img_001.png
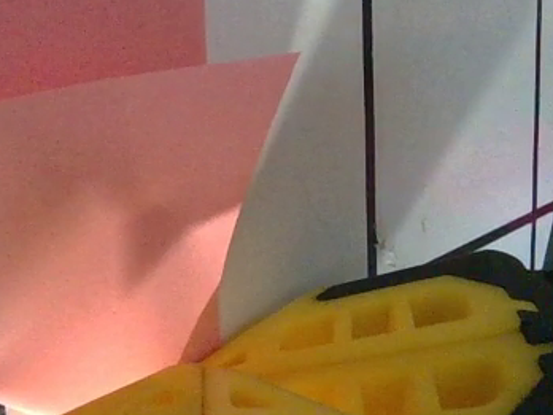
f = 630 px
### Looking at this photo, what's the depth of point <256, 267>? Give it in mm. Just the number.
134

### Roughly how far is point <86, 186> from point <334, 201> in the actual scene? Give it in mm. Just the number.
72

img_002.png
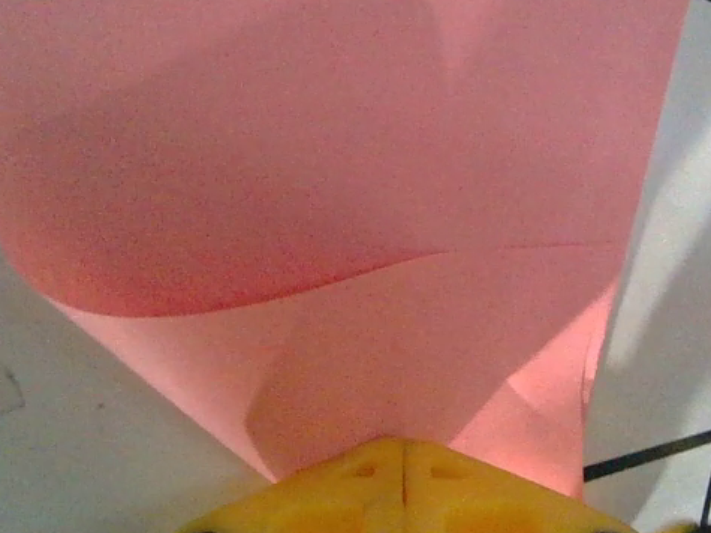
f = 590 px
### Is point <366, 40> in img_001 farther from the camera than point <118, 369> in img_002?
Yes.

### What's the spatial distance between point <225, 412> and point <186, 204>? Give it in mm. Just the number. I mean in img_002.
28

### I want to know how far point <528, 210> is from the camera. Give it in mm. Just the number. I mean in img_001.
235

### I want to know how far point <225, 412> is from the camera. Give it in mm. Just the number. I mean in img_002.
79

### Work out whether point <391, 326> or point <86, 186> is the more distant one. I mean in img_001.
point <391, 326>

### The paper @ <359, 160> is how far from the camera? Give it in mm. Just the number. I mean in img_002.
80

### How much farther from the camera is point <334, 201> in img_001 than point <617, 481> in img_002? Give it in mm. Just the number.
21

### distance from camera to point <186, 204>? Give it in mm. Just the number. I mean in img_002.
70

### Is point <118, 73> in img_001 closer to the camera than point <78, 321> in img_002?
No.

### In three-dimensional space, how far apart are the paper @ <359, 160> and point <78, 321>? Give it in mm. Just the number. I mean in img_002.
40

